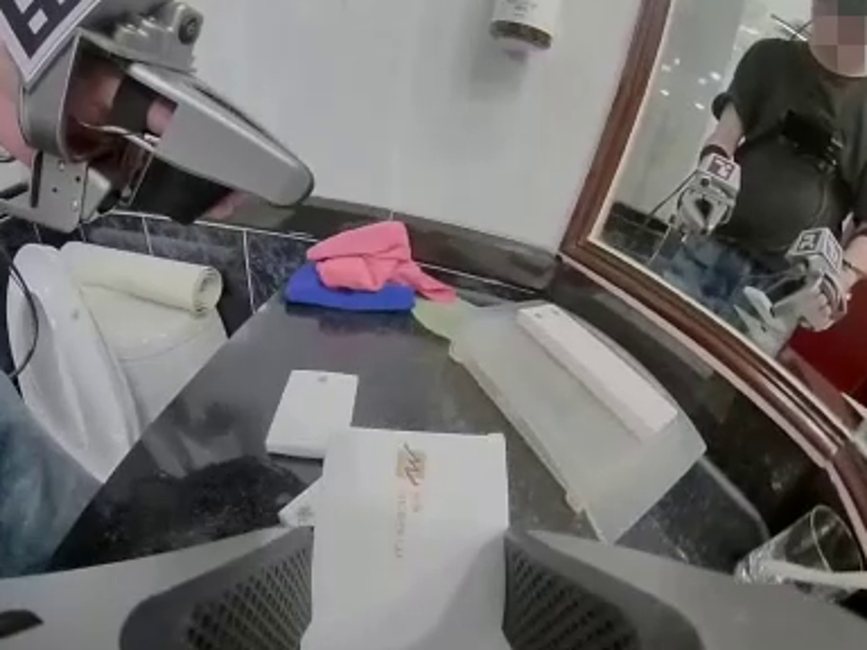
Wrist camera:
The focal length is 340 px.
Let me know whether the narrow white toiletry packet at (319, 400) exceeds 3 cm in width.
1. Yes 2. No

1

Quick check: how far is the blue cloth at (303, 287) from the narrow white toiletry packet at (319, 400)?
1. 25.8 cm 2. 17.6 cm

2

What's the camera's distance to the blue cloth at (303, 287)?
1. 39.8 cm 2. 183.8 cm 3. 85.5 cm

1

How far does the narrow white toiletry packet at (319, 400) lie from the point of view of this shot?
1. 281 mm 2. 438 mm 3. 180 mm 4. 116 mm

1

